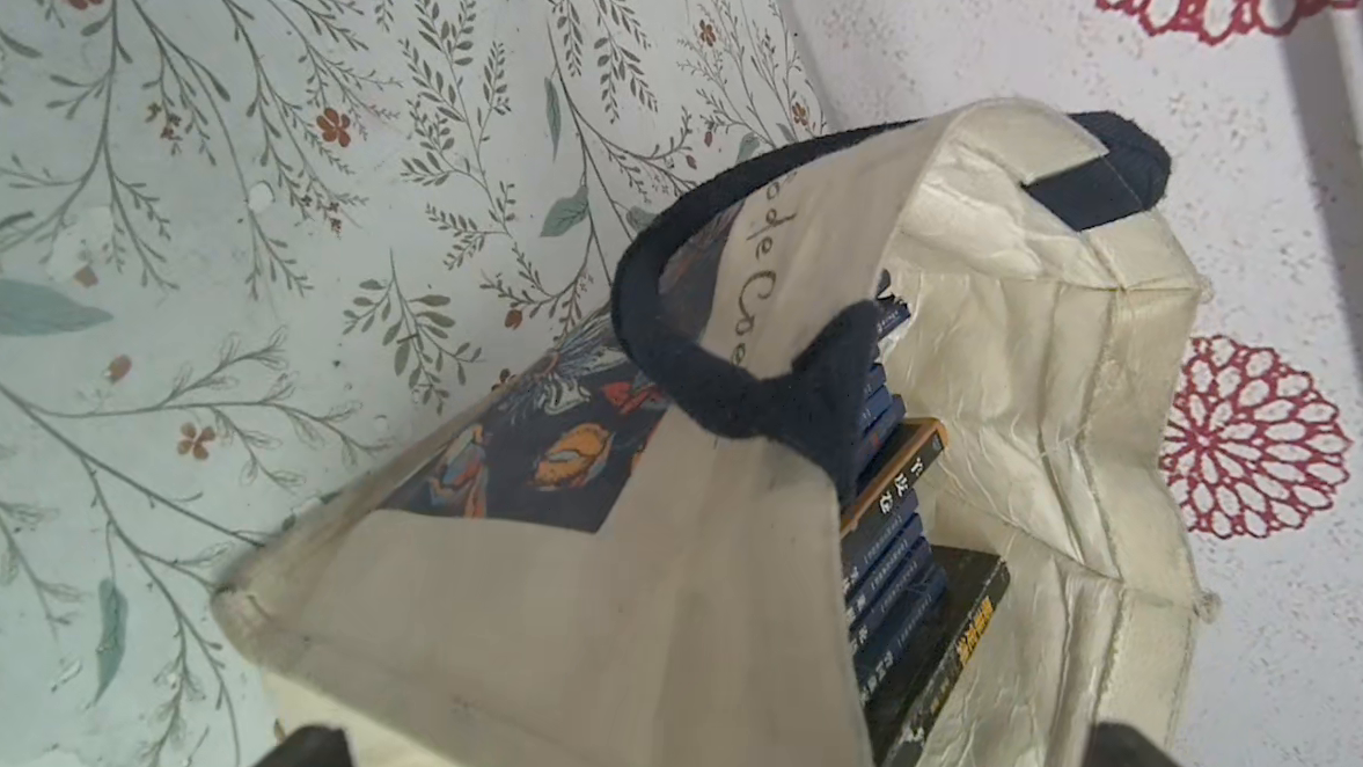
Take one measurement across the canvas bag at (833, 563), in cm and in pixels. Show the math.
True size ≈ 36.6 cm
Opposite edges: (246, 563), (1189, 563)
Size in the image = 1189 - 246 = 943 px
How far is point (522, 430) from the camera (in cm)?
26.7
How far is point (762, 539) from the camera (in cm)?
17.1
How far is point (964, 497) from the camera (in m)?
0.40
